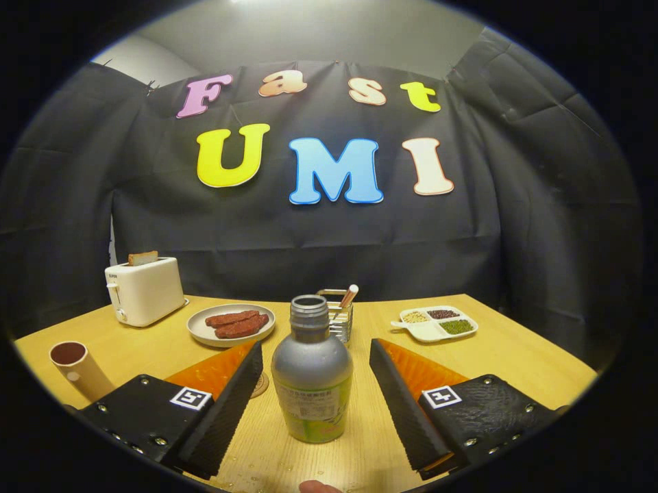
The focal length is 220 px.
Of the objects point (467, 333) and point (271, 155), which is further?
point (271, 155)

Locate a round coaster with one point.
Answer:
[260,385]

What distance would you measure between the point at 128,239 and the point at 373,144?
1.131m

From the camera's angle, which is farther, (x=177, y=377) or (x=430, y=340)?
(x=430, y=340)

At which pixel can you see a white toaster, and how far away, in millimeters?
(144,291), 373 millimeters

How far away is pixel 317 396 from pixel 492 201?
3.124ft

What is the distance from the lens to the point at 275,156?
730mm

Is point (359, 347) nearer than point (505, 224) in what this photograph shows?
Yes

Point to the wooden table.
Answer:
[513, 363]

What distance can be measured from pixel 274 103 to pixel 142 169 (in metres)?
0.685

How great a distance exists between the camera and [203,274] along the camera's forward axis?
73.3 cm

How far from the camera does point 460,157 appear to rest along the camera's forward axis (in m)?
0.713

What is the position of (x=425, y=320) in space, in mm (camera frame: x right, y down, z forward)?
(219, 188, 445)

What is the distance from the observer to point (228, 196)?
0.733m

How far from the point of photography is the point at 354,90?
27.81 inches

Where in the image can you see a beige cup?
(78,370)

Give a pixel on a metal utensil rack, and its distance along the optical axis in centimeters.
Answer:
(340,316), 35.6 centimeters

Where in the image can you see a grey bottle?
(312, 375)

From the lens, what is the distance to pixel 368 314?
20.56 inches

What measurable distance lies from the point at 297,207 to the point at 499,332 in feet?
2.336

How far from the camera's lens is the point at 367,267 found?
74.2 centimetres

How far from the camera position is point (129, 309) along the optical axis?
329 millimetres

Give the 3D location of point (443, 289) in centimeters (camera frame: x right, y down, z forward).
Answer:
(41.5, 17.6, 72.7)
